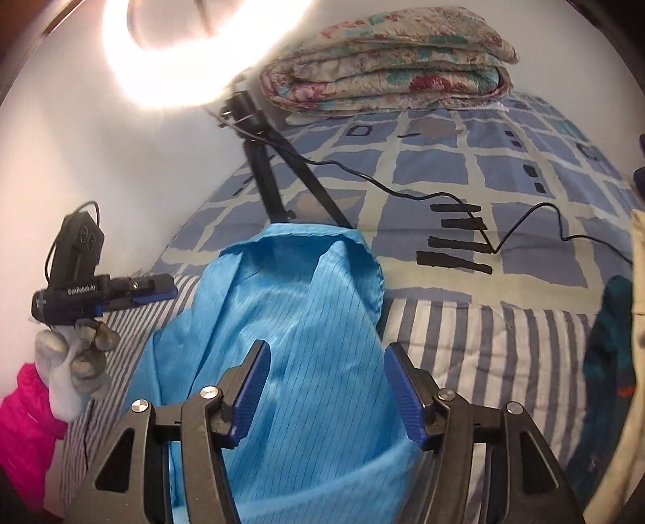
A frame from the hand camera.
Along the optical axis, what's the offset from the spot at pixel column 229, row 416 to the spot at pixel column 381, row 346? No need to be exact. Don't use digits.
Nine centimetres
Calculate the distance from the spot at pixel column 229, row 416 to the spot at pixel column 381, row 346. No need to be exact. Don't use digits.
Eleven centimetres
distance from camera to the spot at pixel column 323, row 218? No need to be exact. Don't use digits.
Thirty-six centimetres
